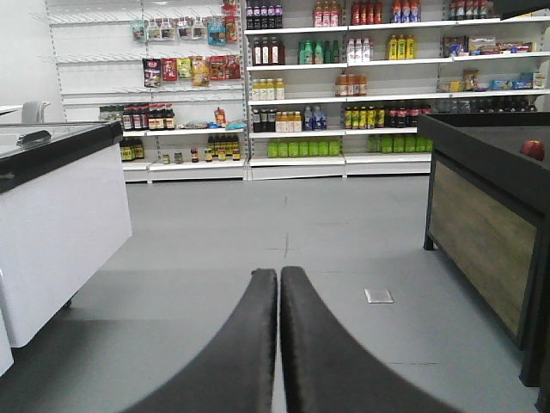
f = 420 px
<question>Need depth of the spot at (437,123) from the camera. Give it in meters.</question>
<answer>1.957 meters</answer>
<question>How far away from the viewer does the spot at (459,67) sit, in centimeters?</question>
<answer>403.2 centimeters</answer>
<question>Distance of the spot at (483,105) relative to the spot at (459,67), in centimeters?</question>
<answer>42.5 centimeters</answer>
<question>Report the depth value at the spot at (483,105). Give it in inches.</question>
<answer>155.5 inches</answer>
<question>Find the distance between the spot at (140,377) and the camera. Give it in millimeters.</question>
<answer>1525 millimeters</answer>
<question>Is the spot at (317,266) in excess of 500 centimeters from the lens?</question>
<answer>no</answer>
